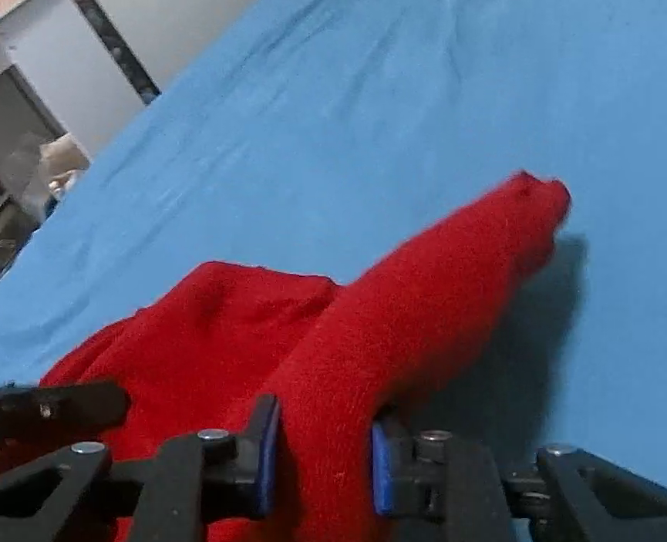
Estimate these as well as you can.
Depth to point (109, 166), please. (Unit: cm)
72

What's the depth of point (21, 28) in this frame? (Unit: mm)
867

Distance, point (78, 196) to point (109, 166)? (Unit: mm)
61

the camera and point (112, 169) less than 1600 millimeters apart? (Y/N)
Y

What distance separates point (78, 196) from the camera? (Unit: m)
0.69

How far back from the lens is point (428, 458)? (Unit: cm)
10

